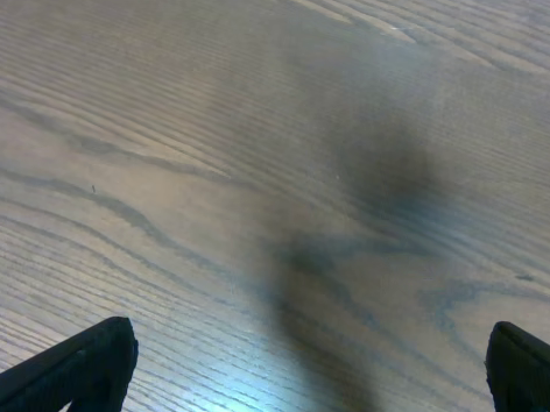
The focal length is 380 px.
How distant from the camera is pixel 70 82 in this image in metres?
0.340

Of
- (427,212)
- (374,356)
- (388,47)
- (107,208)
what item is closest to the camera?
(374,356)

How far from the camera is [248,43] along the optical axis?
1.115ft

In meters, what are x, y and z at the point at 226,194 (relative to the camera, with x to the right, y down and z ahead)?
(-0.036, -0.008, 0.293)

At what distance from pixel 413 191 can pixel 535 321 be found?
0.123 m

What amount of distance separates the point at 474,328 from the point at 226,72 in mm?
280

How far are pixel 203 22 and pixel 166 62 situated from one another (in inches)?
2.08

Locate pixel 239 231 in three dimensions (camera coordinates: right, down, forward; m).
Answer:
(-0.026, 0.018, 0.283)

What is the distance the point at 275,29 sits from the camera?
0.343 m

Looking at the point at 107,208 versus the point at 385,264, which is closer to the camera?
the point at 385,264

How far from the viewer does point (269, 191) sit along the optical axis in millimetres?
291

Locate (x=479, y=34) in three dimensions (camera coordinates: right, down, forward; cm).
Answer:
(18.5, -15.6, 32.5)

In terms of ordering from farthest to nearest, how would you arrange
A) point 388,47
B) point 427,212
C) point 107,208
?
point 388,47 > point 107,208 > point 427,212

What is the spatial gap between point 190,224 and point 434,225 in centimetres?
18.1

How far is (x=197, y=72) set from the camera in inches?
13.11

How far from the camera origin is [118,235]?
11.38 inches

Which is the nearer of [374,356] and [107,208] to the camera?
[374,356]

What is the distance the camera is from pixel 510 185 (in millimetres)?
276

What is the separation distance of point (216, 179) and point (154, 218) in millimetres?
54

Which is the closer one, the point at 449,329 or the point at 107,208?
the point at 449,329

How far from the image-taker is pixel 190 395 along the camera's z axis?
0.249 metres

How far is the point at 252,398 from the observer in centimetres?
24.5

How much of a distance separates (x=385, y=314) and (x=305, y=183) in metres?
0.112
